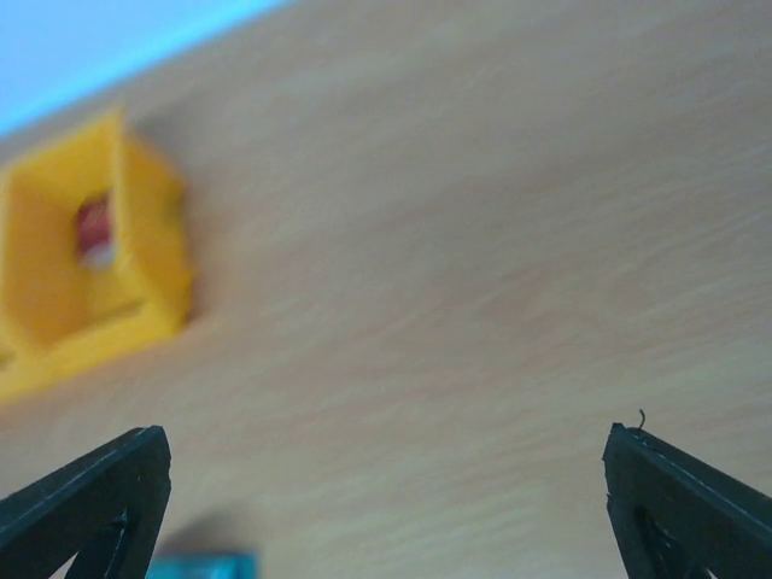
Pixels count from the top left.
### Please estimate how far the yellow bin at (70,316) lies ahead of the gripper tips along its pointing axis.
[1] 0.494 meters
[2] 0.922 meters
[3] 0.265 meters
[3]

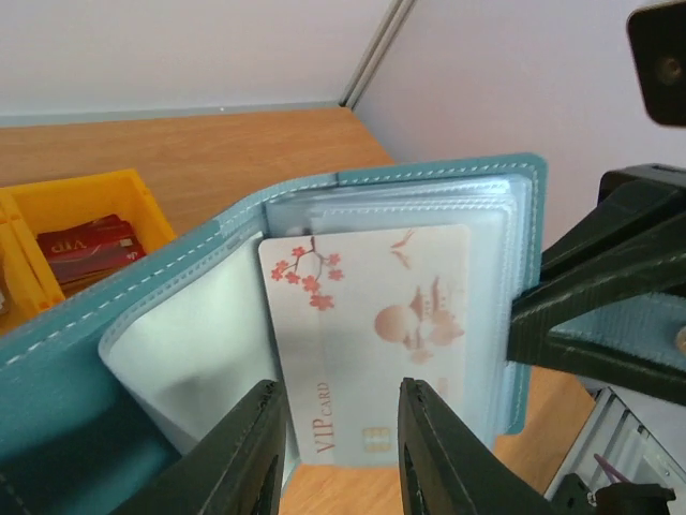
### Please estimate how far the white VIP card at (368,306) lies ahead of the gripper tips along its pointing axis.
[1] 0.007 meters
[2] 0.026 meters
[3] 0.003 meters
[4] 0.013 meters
[2]

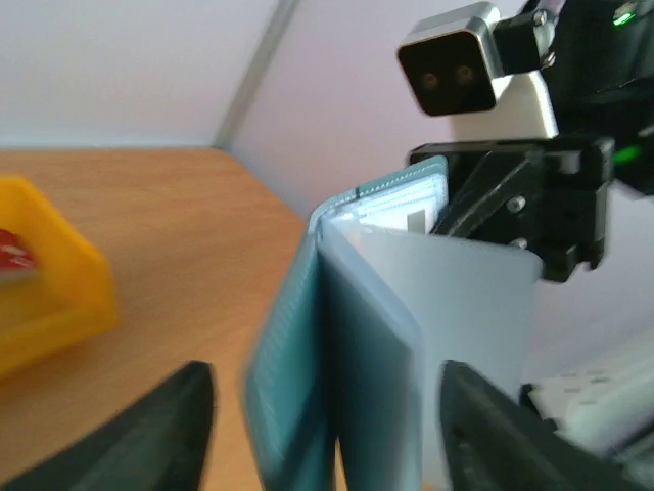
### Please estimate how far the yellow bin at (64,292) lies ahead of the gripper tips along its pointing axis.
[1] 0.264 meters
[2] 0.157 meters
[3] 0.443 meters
[1]

